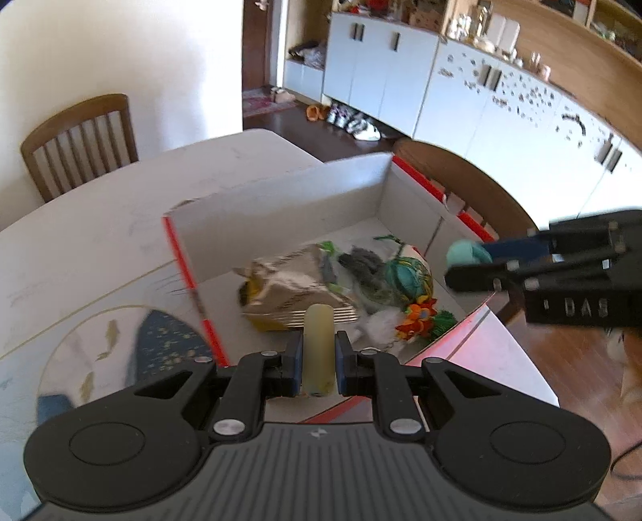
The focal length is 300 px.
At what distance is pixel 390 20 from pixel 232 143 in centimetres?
191.6

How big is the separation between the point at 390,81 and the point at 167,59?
152.5cm

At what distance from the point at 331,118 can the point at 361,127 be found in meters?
0.297

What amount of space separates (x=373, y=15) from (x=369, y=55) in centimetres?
46.6

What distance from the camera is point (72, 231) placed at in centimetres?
35.5

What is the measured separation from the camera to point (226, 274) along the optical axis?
33.8cm

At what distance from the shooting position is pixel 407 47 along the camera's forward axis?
152.3cm

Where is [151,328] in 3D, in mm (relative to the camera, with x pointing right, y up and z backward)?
(-181, -64, -285)

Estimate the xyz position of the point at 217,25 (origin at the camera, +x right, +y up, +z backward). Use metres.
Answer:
(-0.398, 0.960, -0.848)

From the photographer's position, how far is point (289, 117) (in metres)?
2.364

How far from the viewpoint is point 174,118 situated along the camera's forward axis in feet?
3.413

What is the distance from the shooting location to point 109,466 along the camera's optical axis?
0.039m

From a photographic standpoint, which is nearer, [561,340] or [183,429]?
[183,429]

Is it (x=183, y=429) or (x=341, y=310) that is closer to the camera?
(x=183, y=429)

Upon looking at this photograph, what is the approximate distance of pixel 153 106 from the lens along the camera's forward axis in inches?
36.97

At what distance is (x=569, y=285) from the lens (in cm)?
9.1

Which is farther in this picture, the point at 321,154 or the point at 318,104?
the point at 318,104

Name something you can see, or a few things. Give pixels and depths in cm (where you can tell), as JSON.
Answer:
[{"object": "pale yellow cylinder", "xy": [318, 345], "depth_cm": 13.2}, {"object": "white counter", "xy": [100, 225], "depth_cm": 37.0}, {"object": "teal ball", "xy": [405, 277], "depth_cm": 26.3}, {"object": "crumpled foil packet", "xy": [289, 285], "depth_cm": 23.0}, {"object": "orange flower trinket", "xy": [417, 315], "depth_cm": 27.1}, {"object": "red box", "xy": [193, 277]}]
